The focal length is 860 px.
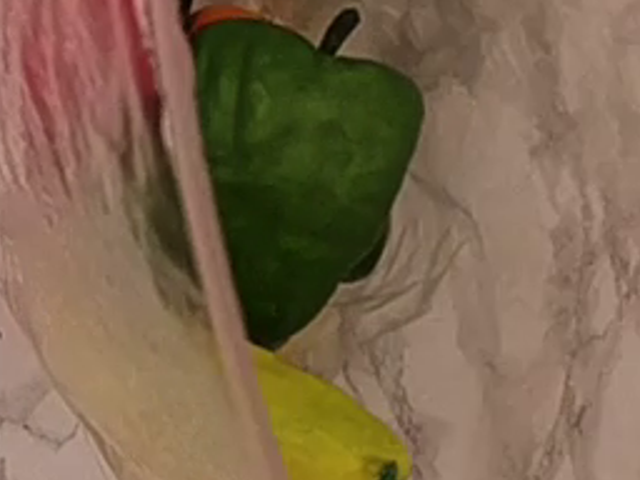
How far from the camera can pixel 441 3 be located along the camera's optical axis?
0.42 m

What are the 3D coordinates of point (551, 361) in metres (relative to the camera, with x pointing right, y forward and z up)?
(0.124, 0.450, -0.065)

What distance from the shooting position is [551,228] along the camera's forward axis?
448 mm

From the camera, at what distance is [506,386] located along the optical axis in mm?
437

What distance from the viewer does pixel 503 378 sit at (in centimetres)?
43.6

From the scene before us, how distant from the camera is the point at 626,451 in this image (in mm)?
476

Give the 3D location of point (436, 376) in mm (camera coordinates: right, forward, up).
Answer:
(57, 418, -67)

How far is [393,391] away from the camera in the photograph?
40.8cm

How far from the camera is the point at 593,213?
46.1 cm

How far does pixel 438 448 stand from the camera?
0.42 metres

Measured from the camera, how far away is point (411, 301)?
0.41 meters

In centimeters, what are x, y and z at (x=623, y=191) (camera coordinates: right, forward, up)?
(17.3, 47.1, 2.8)
